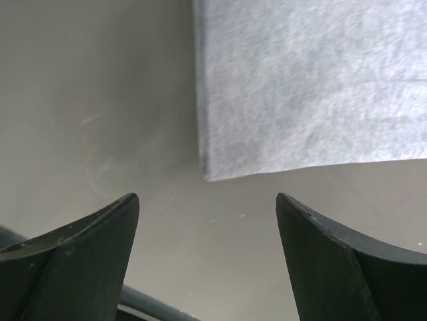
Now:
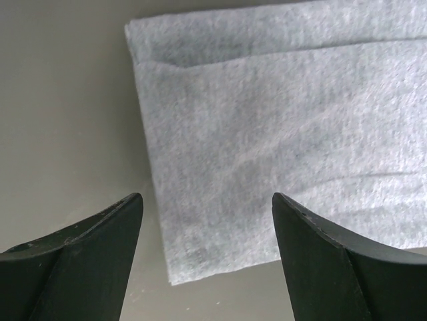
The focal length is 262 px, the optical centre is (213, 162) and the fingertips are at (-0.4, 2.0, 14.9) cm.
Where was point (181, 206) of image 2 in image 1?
[225, 93]
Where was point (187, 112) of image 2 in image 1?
out of view
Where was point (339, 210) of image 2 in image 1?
[369, 115]
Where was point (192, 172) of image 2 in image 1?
[240, 56]
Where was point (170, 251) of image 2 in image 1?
[213, 140]
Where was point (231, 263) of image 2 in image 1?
[267, 161]
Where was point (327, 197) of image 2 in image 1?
[360, 101]
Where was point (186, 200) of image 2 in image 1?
[231, 88]
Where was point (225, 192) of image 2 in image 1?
[267, 84]
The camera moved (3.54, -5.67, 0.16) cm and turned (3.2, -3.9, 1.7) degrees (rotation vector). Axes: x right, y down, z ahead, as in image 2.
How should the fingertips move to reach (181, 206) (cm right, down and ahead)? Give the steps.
Same point in image 1: (225, 93)
Lens distortion: small
With the camera's turn undone = (225, 93) rotated by (-3.2, 3.9, -1.7) degrees = (241, 108)
Parallax in y = 108 - 206 = -98 px
Pixels from centre = 108 - 162 = -54 px
Depth = (focal length · move down - pixels from centre · move ahead) / parallax = (262 · (-5.67) - (-54) · 0.16) / (-98) = (-1485.54 - (-8.64)) / (-98) = -1476.9 / (-98) = 15.1 cm
Right of the camera = (x - centre x) · depth / focal length = (181 - 213) · 15.1 / 262 = -1.8 cm
Down from the camera = (y - centre y) · depth / focal length = (206 - 162) · 15.1 / 262 = 2.5 cm
Offset = (right, down, depth) - fingertips = (-1.8, 2.5, 15.1) - (-0.4, 2.0, 14.9) = (-1.4, 0.5, 0.2) cm
If I closed now, would that point be between the fingertips? yes
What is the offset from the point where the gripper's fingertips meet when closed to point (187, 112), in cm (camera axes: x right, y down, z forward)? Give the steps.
Same point in image 1: out of view, so can't triangulate
Estimated depth ≈ 13.0 cm
Right of the camera = (x - centre x) · depth / focal length = (187 - 213) · 13.0 / 262 = -1.3 cm
Down from the camera = (y - centre y) · depth / focal length = (112 - 162) · 13.0 / 262 = -2.5 cm
Offset = (right, down, depth) - fingertips = (-1.3, -2.5, 13.0) - (-0.4, 2.0, 14.9) = (-0.9, -4.5, -1.9) cm
If I closed now, would that point be between the fingertips? no
